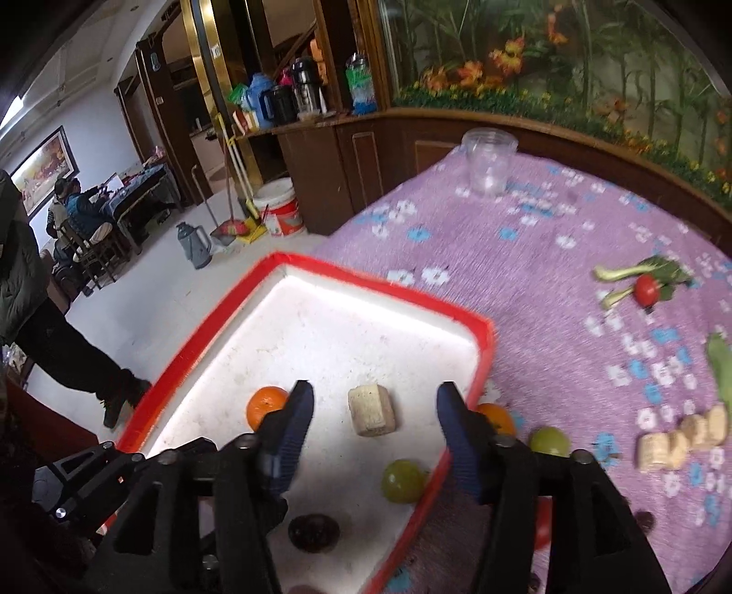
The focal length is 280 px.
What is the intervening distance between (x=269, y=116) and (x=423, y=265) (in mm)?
1473

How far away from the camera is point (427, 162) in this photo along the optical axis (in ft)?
3.858

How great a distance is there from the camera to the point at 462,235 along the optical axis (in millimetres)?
297

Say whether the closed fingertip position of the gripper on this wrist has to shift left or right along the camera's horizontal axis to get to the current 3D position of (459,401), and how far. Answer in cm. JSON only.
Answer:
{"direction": "right", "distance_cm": 3.2}

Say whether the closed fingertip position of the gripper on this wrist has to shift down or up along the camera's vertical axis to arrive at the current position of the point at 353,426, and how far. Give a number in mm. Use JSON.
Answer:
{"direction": "down", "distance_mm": 29}

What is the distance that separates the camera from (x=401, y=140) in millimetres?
1145

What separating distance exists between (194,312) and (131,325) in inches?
29.75

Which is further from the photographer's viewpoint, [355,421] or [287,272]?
[287,272]

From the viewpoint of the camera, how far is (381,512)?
13.4cm

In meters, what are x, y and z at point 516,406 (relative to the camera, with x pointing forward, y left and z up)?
(0.166, -0.097, -0.062)

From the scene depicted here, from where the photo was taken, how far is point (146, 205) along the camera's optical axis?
264.3 centimetres

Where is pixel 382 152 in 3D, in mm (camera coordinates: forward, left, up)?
(1229, -45, 802)

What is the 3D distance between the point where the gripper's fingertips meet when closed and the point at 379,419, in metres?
0.030

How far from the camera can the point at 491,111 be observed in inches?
33.79

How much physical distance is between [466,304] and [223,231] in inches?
88.28

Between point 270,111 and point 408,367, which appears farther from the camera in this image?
point 270,111

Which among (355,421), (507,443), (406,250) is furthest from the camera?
(406,250)

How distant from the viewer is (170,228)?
254.7 centimetres

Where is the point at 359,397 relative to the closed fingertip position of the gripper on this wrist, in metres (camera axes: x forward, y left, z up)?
(0.031, 0.009, -0.012)

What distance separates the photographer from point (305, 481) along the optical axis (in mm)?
149

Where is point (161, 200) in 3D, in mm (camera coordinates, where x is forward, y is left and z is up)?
(2862, 2961, 1600)

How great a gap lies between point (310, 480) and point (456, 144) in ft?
4.214

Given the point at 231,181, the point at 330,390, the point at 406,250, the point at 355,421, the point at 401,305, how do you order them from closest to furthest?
the point at 355,421 < the point at 330,390 < the point at 401,305 < the point at 406,250 < the point at 231,181

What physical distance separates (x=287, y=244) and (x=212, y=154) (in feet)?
10.553

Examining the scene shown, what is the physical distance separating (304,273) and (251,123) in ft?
5.592

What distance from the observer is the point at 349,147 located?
1.187 meters

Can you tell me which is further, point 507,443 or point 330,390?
point 330,390
